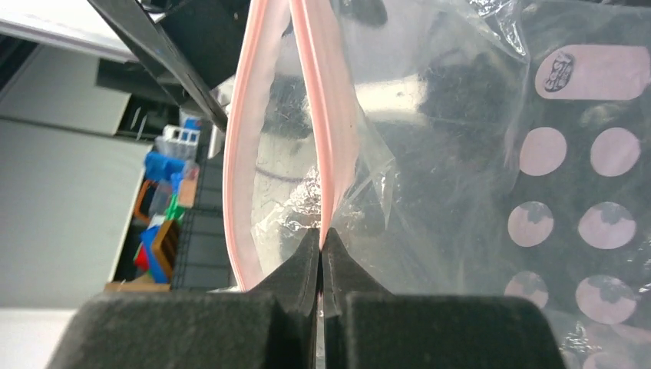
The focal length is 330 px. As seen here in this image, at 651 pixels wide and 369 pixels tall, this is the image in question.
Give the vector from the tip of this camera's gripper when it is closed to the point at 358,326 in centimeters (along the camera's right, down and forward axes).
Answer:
(0.5, -0.5, -11.5)

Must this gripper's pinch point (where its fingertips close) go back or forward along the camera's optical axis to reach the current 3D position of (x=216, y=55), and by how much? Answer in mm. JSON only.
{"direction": "forward", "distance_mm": 70}

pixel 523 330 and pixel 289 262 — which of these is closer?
pixel 523 330

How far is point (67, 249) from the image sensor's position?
8.301ft

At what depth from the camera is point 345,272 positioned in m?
0.09

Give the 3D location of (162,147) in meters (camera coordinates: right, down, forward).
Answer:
(-1.278, -0.312, 2.586)

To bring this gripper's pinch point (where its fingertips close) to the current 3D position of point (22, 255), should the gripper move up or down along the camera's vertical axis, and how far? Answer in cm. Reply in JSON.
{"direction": "down", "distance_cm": 47.7}

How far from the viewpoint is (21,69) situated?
10.196 feet

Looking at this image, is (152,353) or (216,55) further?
(216,55)

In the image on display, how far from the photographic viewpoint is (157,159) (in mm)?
2536

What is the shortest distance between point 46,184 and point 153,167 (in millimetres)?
984

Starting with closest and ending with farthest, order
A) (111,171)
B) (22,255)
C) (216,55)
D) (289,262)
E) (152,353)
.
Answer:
(152,353), (289,262), (216,55), (22,255), (111,171)

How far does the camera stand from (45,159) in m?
2.79

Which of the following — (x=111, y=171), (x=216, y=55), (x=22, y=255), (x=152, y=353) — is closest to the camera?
(x=152, y=353)

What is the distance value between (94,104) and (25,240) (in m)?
1.40

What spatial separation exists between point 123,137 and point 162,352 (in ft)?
11.94

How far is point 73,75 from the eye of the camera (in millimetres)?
3268

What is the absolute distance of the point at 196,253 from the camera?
6.497ft

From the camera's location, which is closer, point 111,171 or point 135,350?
point 135,350

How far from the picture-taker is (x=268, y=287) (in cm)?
8.2

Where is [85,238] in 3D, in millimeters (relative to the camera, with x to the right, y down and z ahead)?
(-1901, 401, 2603)

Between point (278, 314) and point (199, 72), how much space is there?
218 millimetres

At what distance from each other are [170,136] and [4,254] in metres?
1.44

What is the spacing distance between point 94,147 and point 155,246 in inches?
61.82

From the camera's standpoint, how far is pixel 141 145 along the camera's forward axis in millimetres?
3118

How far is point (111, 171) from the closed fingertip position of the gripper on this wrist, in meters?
3.36

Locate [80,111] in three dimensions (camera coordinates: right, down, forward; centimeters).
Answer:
(-232.7, -71.9, 311.6)
